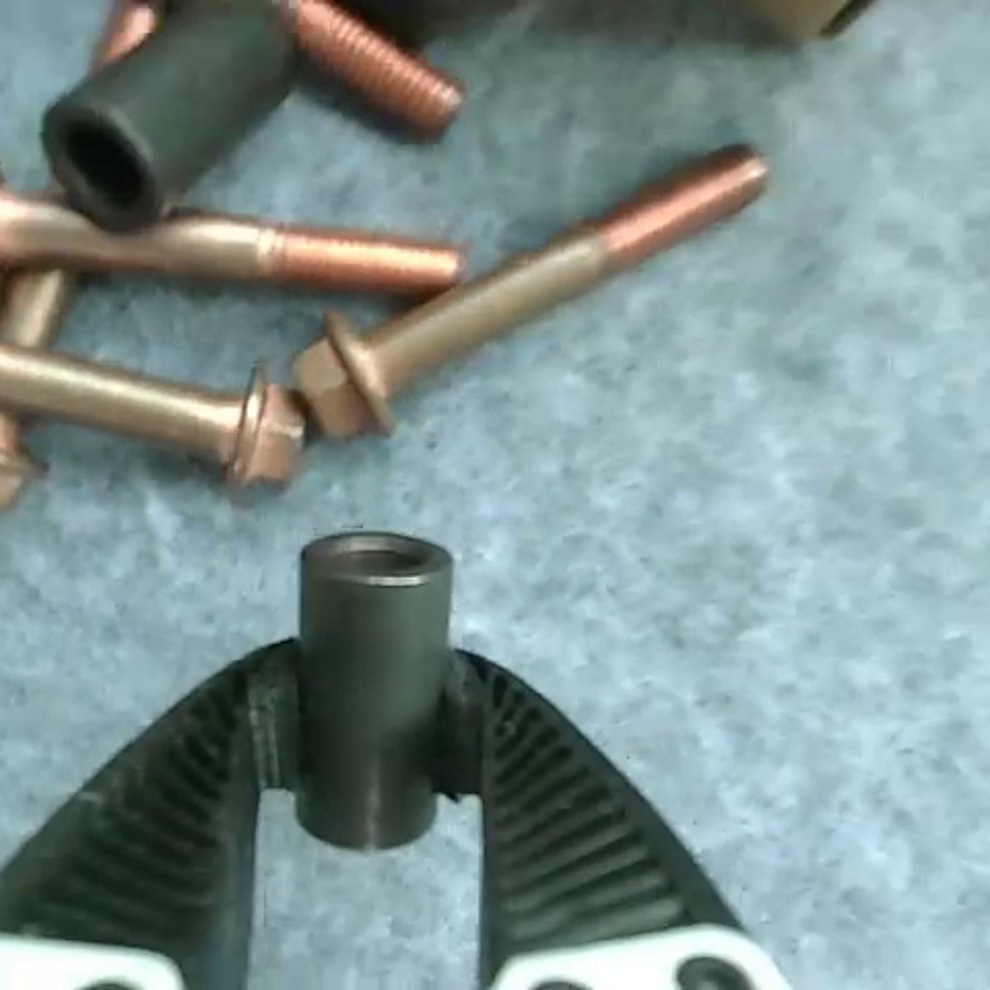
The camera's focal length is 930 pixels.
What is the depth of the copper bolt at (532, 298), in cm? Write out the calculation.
Physical size ≈ 7.1 cm
Edge pixels: (303, 396), (728, 216)
Size in the image = √((728 - 303)² + (396 - 216)²) = 462 px
Depth = focal length × physical size / size in the image = 930 × 7.1 / 462 = 14.3 cm
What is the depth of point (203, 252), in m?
0.133
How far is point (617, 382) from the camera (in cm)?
14.8
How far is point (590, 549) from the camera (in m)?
0.151
